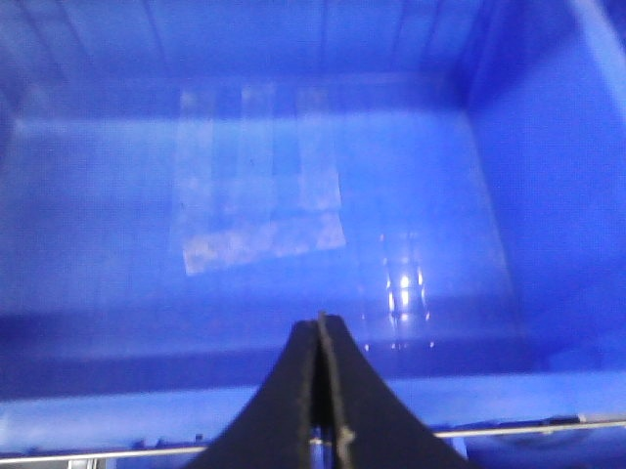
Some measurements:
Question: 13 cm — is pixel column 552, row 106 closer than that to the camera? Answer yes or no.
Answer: No

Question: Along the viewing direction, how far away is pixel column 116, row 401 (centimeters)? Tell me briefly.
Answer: 17.2 cm from the camera.

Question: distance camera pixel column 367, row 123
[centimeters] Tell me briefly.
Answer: 41.5 cm or so.

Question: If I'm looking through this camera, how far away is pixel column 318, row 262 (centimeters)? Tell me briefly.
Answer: I'd estimate 35.1 cm.

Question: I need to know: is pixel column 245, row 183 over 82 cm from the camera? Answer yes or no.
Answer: No

